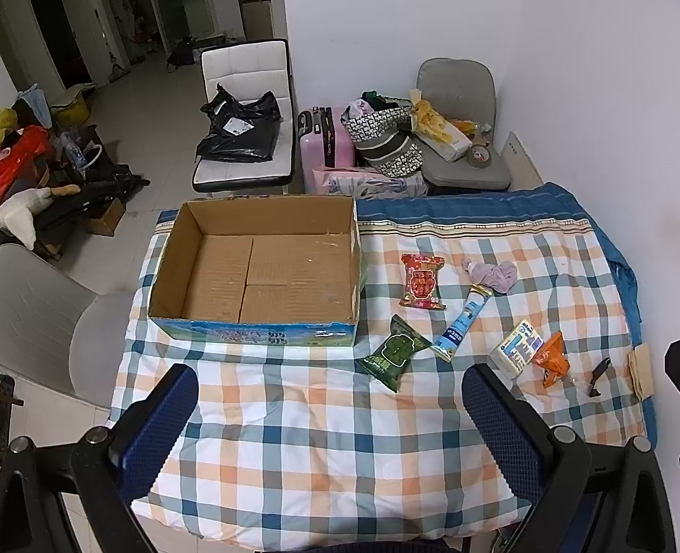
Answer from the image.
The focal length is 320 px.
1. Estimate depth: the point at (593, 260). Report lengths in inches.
24.1 in
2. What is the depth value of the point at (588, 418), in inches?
18.3 in
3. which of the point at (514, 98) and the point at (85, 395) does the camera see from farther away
the point at (514, 98)
